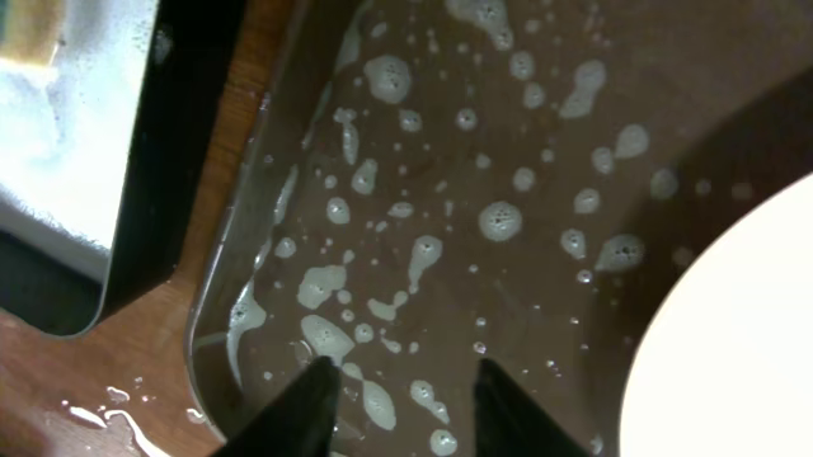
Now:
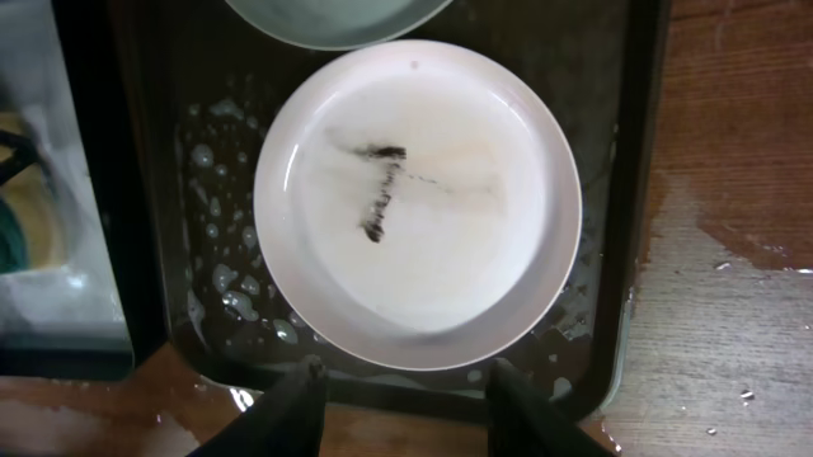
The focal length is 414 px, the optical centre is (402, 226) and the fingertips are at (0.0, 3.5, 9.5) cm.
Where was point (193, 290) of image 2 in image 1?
[255, 284]
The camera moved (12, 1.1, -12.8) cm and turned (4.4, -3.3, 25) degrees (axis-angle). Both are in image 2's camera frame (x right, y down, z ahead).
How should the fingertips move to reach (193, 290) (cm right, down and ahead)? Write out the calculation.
Match in image 1: (255, 284)
Lens distortion: small
Without the rotation = (255, 284) rotated by (-4.4, 3.3, -25) degrees = (323, 367)
Shift in x = 323 − 193 = 130 px
Pixels from centre = 323 − 402 = -79 px
Depth = (focal length × move right − pixels from centre × move ahead) / shift = (414 × 12 − (-79) × (-12.8)) / 130 = (4968 − 1011.2) / 130 = 3956.8 / 130 = 30.4 cm
Right of the camera = (x − centre x) × depth / focal length = (193 − 402) × 30.4 / 414 = -15.3 cm
Down from the camera = (y − centre y) × depth / focal length = (290 − 226) × 30.4 / 414 = 4.7 cm
From the fingertips = (right, down, depth) − fingertips = (-15.3, 4.7, 30.4) − (0.0, 3.5, 9.5) = (-15.3, 1.2, 20.9) cm
Would closing now pinch that exact spot? no
